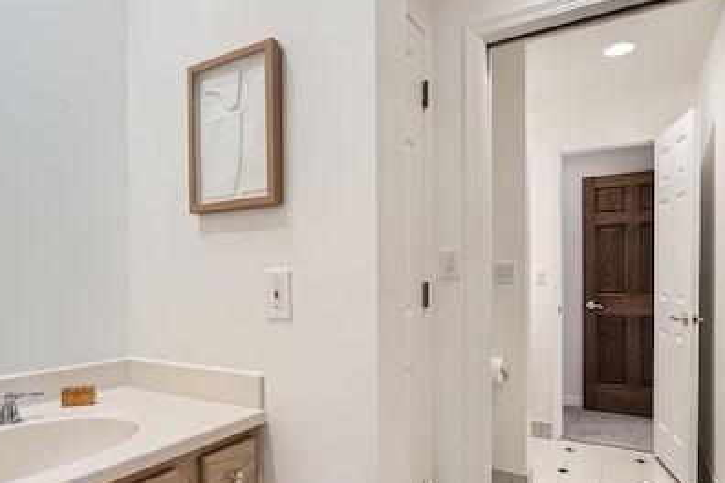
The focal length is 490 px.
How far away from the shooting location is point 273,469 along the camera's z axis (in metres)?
1.18

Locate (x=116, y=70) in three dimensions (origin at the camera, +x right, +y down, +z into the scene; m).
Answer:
(-0.77, -0.53, 1.57)

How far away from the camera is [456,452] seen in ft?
6.01

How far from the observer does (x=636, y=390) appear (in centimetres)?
410

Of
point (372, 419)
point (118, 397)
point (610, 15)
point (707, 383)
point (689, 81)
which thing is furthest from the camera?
point (689, 81)

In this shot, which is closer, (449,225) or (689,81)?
(449,225)

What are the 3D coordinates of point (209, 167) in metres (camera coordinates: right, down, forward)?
(-0.42, -0.20, 1.35)

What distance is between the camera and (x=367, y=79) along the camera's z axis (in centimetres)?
113

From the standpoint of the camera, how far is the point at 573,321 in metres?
4.47

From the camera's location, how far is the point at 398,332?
115cm

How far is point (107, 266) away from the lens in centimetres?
151

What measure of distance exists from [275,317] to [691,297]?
2.50 m

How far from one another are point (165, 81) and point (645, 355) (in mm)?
4175

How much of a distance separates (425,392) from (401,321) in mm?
777

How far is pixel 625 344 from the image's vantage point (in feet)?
13.8

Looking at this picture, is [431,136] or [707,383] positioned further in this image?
[707,383]

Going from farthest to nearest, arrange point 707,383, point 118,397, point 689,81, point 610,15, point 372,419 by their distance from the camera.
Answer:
point 689,81, point 707,383, point 610,15, point 118,397, point 372,419

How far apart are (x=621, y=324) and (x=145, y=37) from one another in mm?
4144

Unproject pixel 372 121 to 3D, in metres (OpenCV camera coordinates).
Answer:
(0.02, -0.26, 1.12)

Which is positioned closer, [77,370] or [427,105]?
[77,370]

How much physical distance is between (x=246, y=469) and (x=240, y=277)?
0.48m

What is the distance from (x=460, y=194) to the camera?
1906 mm

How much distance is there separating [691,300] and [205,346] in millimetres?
2599
